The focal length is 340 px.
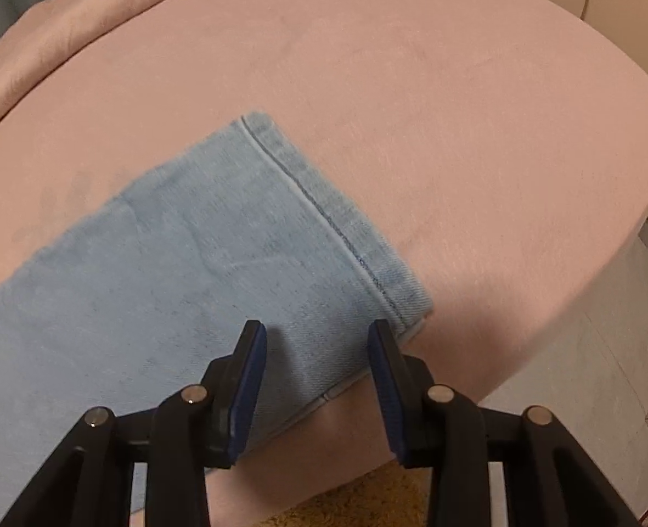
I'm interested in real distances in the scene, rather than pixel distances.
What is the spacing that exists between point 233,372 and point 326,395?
0.172ft

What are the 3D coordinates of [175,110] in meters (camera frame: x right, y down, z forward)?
(-0.115, -0.117, 0.224)

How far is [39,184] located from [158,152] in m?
0.15

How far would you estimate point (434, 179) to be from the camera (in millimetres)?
165

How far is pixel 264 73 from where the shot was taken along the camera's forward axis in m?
0.23

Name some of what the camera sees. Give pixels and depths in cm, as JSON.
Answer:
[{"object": "light-blue denim pants", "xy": [188, 271], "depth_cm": 15.8}]

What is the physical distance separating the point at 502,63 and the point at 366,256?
198 millimetres

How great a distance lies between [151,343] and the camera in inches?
5.71

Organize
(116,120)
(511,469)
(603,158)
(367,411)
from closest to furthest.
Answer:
(511,469) < (367,411) < (603,158) < (116,120)

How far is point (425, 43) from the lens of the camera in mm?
220

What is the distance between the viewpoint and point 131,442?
0.07m

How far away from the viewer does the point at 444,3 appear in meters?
0.25

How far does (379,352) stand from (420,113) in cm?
14.9

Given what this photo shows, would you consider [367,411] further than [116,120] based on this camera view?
No

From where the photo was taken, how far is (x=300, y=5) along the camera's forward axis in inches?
11.04

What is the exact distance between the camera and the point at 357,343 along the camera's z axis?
0.14 meters

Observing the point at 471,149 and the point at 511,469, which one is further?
the point at 471,149

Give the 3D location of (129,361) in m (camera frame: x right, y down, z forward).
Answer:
(-0.095, 0.049, 0.142)
